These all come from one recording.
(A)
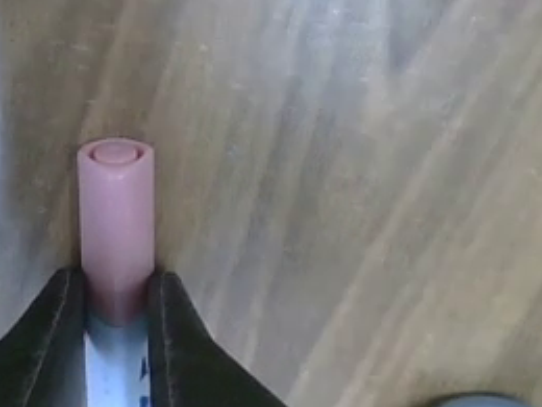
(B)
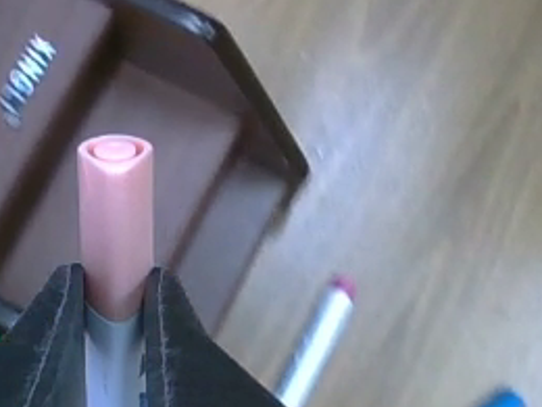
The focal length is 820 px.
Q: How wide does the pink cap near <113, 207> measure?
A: 0.5 inches or so.
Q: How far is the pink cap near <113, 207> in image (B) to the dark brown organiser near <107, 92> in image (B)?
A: Somewhere around 6.0 inches.
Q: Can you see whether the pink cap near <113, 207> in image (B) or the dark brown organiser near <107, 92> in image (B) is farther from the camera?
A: The dark brown organiser is deeper.
